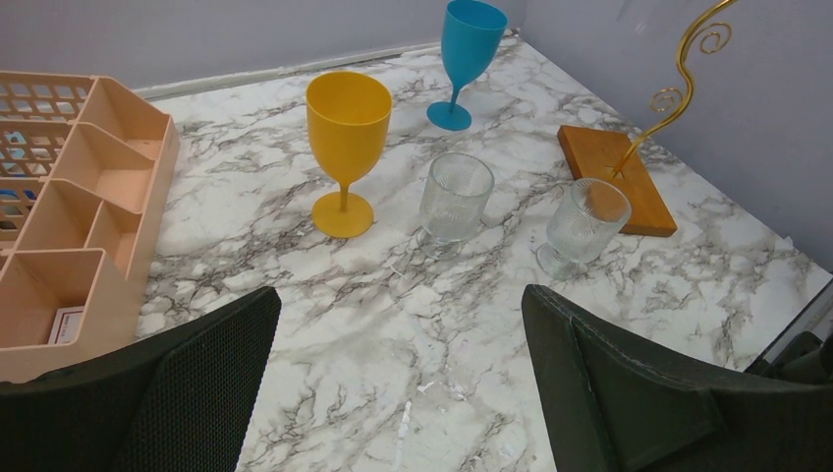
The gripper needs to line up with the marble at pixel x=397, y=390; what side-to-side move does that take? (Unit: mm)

left 14 mm

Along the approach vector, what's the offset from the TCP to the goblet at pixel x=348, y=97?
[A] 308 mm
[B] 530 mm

[A] 308 mm

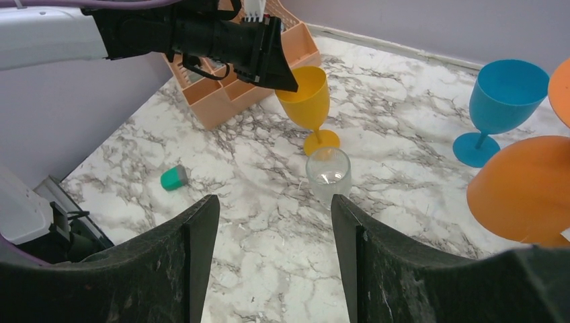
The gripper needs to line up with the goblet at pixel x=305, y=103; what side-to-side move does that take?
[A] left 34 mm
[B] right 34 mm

[B] right 34 mm

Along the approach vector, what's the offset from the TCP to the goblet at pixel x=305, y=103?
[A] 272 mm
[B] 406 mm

[A] 272 mm

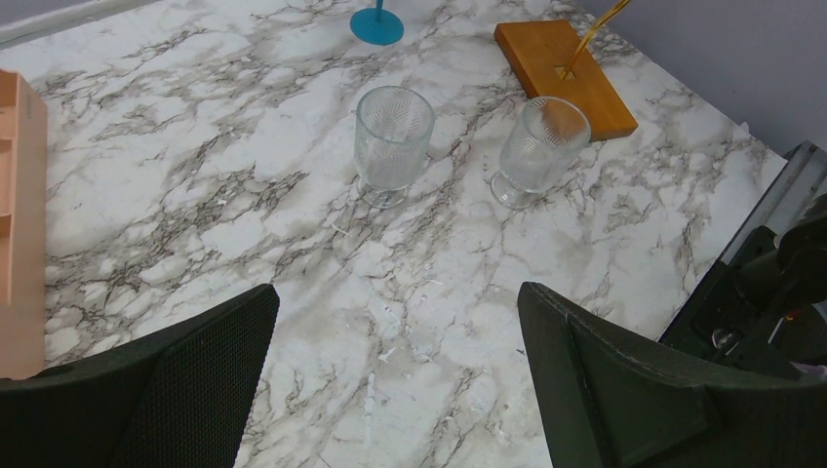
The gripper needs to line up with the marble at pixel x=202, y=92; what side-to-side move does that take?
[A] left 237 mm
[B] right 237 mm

[A] left 237 mm

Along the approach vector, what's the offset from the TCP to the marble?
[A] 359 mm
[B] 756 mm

[A] 359 mm

